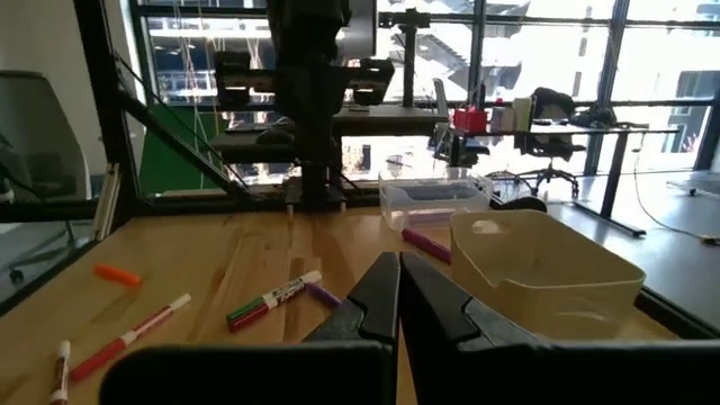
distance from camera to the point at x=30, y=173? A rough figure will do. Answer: 182 cm.
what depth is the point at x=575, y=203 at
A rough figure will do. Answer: 346 cm.
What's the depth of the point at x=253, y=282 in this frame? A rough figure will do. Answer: 48 cm.
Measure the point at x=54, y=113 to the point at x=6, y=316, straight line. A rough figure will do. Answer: 188 cm.
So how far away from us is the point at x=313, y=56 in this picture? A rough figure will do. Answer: 37 cm.
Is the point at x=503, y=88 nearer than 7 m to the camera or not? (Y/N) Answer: Y.
